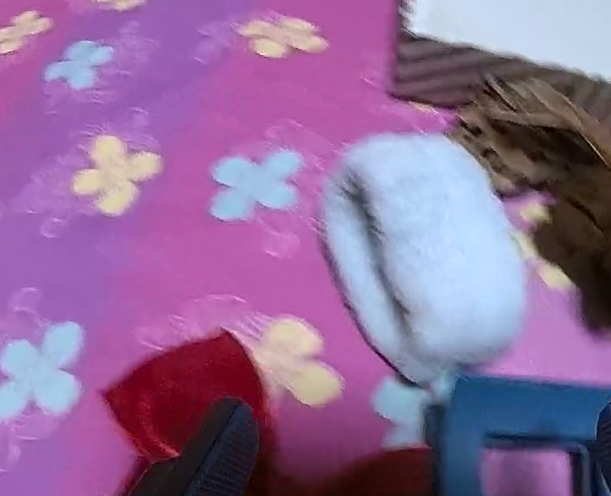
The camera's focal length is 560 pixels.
**Which sits in front relative to the camera, the spot at (14,420) or the spot at (78,30)?**
the spot at (14,420)

**Distance of the spot at (265,54) from camera < 10 centimetres? True or false?**
false

**Is the spot at (208,21) set back farther from the camera than the spot at (33,140)? True or false?**
true

